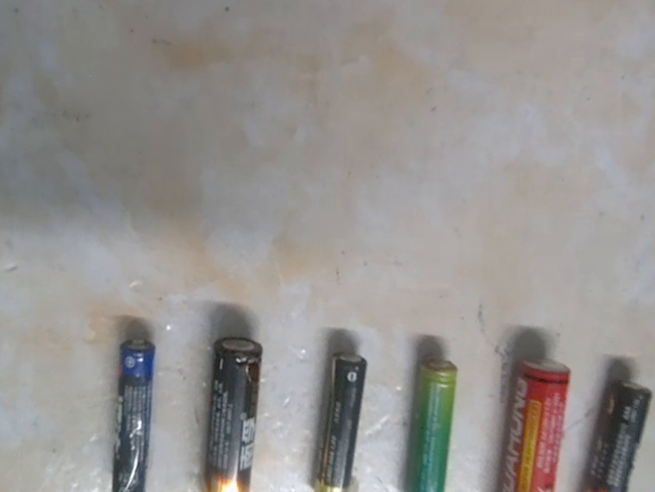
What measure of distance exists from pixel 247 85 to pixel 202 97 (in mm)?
13

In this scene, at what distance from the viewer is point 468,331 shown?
176 millimetres

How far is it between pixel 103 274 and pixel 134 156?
0.032 meters

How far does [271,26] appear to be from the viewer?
0.156 m

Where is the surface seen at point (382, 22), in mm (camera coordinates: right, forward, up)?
(14, 161, 57)

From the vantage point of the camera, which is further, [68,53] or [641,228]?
[641,228]

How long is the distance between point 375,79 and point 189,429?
108mm

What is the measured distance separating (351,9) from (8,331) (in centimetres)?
12.6

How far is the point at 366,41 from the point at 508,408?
0.360 ft

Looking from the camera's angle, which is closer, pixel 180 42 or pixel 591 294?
pixel 180 42

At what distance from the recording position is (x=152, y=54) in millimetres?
152

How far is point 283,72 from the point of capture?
15.8 cm

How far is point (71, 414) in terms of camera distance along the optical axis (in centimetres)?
16.0

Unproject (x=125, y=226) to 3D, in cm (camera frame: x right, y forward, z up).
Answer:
(-5.7, 15.6, 0.5)

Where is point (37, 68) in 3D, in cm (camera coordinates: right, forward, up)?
(-7.8, 14.7, 4.4)

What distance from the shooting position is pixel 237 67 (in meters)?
0.156

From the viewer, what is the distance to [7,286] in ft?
0.500

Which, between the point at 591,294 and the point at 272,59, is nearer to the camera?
the point at 272,59

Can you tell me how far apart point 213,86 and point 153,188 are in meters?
0.031

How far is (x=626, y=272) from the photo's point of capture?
18.2cm

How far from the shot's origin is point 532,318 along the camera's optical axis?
17.9 centimetres
